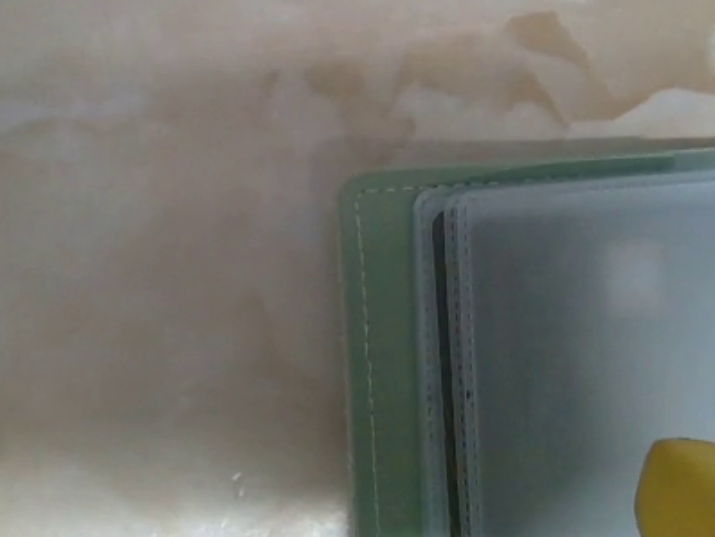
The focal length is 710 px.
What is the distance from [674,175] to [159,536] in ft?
0.362

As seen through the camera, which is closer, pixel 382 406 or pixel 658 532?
pixel 658 532

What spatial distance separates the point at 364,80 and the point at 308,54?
0.011 meters

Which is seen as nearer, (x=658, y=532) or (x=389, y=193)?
(x=658, y=532)

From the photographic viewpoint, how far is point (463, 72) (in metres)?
0.124

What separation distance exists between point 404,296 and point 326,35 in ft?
0.154

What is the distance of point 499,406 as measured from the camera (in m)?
0.122

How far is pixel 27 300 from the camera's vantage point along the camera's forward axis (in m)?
0.119

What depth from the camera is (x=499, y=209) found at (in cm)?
12.1

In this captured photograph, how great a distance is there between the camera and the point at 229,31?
11.9 cm

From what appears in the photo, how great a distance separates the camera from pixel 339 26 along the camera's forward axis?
0.396 feet

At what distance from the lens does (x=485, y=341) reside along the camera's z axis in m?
0.121

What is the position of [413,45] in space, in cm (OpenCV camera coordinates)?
(1.0, -3.9, 12.2)

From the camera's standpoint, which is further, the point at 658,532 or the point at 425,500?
the point at 425,500

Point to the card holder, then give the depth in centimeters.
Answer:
(373, 386), 12.2 centimeters

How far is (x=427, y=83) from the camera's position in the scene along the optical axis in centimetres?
12.3

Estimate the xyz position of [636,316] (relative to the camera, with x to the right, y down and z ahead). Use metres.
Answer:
(0.048, 0.008, 0.128)

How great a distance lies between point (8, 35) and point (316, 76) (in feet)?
0.178
